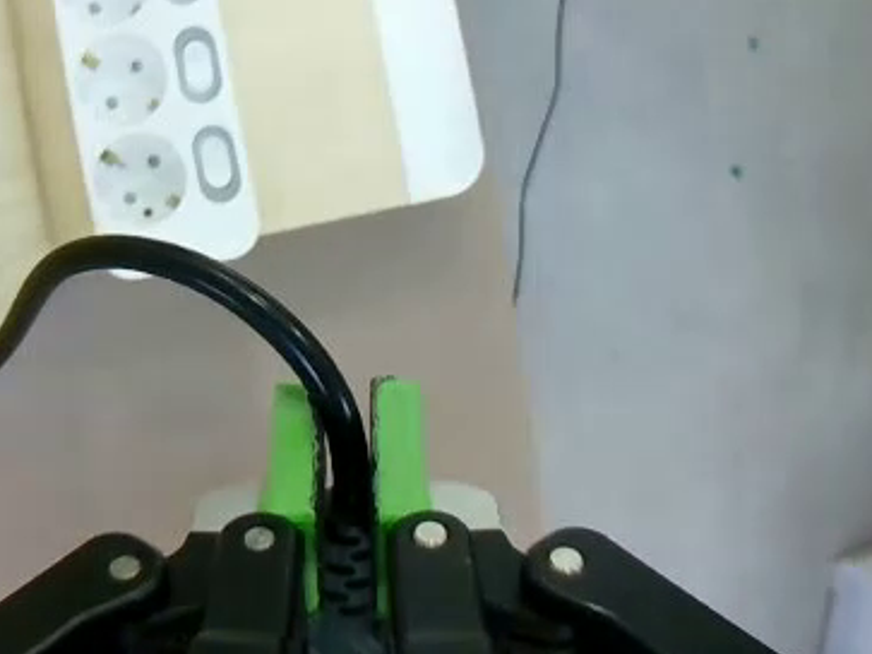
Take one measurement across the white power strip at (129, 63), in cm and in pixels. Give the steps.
True size ≈ 6.8 cm
Endpoints: (66, 75), (225, 46)
Size in the image = √((225 - 66)² + (75 - 46)²) = 162 px
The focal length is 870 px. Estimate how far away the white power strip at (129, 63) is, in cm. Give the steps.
Distance from the camera = focal length × true size / size in the image = 870 × 6.8 / 162 = 36.5 cm
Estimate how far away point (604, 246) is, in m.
1.450
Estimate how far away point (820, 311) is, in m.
1.532
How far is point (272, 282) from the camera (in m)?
0.458
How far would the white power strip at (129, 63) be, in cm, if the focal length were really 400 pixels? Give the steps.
Distance from the camera = focal length × true size / size in the image = 400 × 6.8 / 162 = 16.8 cm
